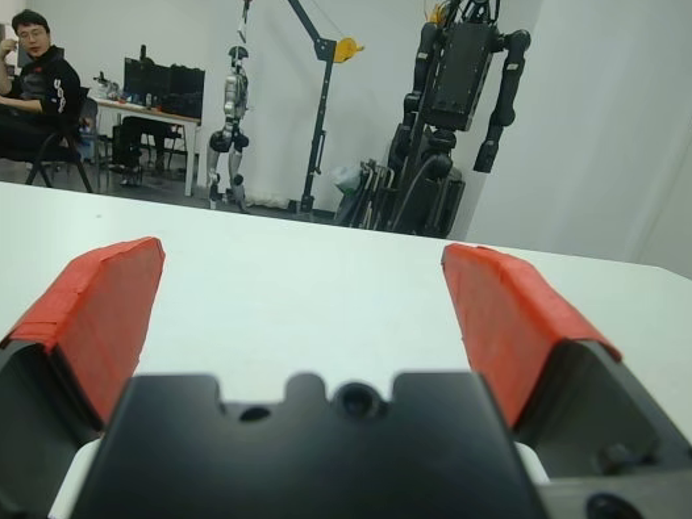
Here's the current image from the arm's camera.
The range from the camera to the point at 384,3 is 3.04 meters.
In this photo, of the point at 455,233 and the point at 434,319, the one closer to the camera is the point at 434,319.
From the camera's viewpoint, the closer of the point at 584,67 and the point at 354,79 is the point at 584,67.
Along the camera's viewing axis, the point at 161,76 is 3.36 meters out.
